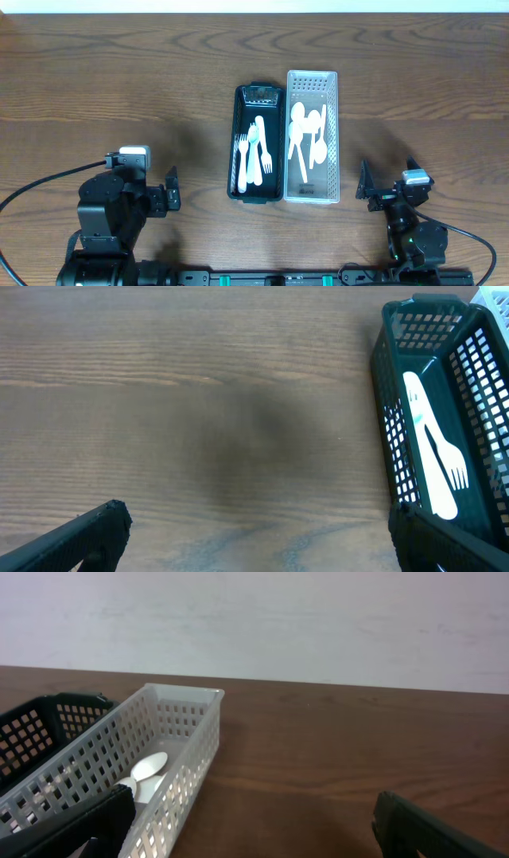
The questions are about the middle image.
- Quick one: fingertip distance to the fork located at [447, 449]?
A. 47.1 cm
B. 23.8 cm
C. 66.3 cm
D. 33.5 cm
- D.
